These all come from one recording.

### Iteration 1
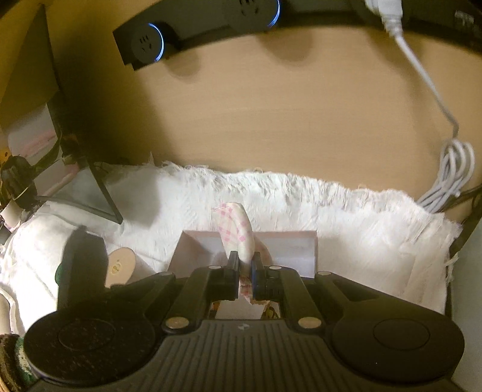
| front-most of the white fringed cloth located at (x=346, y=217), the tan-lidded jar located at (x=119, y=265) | the tan-lidded jar |
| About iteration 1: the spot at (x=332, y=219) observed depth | 32.0 cm |

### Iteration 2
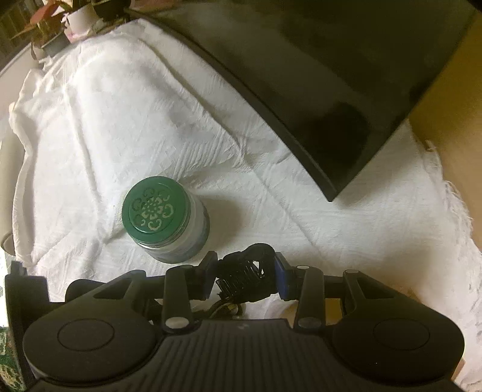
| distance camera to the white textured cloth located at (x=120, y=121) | 30.2 cm |
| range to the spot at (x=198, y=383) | 3.5 cm |
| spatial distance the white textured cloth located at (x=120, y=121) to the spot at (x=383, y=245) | 41.4 cm |
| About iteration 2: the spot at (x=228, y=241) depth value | 27.0 cm |
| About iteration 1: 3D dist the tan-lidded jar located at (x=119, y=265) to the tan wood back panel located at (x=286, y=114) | 29.6 cm |
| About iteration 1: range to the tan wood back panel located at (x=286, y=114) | 27.2 cm |
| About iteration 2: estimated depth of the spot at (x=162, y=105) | 29.2 cm |
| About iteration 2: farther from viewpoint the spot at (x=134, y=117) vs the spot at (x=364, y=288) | the spot at (x=134, y=117) |
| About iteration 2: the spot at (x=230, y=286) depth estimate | 13.2 cm |
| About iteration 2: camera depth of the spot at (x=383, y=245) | 22.7 cm |
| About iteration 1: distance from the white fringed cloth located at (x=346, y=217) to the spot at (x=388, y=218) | 6.5 cm |
